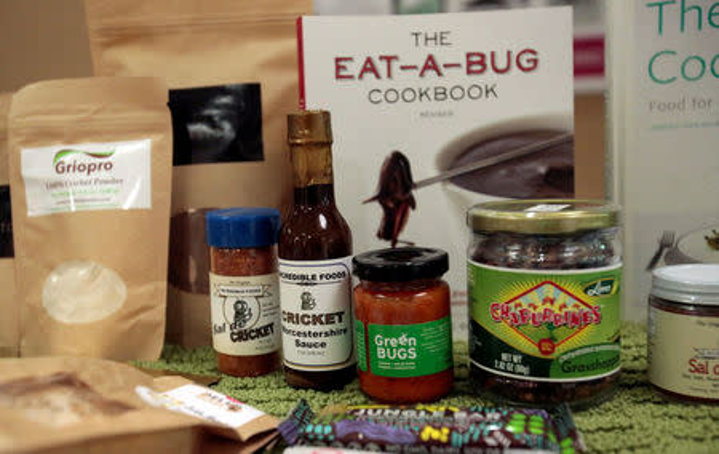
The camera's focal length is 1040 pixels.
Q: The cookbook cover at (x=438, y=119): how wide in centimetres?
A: ~16.5 cm
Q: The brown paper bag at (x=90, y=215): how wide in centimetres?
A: ~10.3 cm
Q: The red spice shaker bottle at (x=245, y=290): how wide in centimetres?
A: ~4.2 cm
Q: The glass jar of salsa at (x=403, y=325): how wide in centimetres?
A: ~5.5 cm
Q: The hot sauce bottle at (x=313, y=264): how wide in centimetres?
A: ~4.0 cm
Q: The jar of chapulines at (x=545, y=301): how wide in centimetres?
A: ~8.3 cm
